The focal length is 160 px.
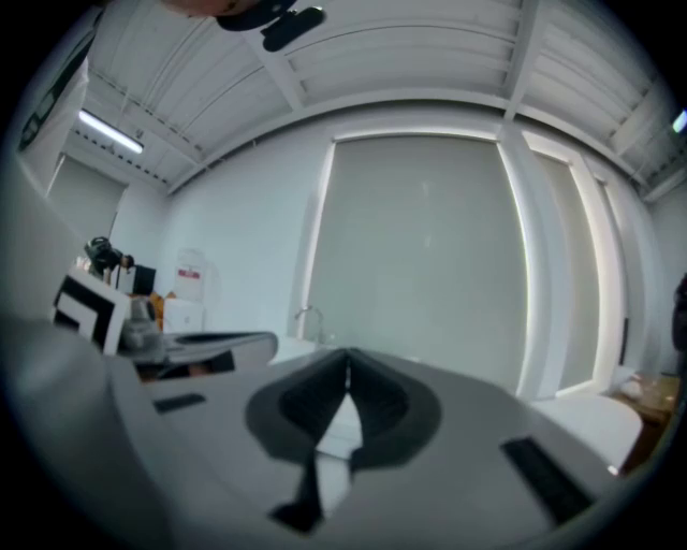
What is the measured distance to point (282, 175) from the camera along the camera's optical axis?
1.200 metres

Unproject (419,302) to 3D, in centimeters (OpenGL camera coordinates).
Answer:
(43.1, -18.6, -91.4)

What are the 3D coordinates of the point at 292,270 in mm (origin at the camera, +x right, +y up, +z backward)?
(-344, 7, -987)

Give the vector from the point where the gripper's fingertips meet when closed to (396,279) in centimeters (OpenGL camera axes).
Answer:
(31.2, 0.0, -86.9)

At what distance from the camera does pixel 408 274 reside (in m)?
0.961

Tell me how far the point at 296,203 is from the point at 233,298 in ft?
2.877

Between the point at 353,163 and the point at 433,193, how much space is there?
2.295 ft

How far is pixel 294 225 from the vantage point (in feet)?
3.450

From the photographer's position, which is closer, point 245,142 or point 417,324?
point 417,324

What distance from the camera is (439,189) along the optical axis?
3.256 feet

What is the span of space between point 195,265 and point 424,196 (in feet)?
6.421

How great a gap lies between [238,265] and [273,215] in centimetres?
48.6

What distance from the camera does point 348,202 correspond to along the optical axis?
1170 mm

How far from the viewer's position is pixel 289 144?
128.3cm

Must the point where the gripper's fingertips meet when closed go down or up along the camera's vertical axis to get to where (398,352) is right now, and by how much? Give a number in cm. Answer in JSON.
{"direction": "down", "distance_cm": 43.8}

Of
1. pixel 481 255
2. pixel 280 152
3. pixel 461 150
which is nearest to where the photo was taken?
pixel 481 255

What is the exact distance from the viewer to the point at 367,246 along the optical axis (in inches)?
41.95

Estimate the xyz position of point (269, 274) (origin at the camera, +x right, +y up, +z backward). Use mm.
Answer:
(-523, -21, -1035)

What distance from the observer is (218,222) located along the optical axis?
1.371 meters

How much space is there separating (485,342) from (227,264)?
1.977 meters

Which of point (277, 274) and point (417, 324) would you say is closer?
point (417, 324)

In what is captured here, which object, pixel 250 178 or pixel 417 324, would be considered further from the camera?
pixel 250 178

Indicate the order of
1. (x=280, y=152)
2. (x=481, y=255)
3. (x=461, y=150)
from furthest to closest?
(x=280, y=152)
(x=461, y=150)
(x=481, y=255)

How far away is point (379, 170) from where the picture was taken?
114.9 centimetres

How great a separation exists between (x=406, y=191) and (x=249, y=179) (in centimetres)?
146.2

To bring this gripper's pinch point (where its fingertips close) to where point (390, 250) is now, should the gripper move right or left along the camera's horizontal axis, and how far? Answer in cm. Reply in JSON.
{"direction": "right", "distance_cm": 28.4}

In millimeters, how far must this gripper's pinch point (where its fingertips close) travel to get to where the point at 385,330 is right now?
920
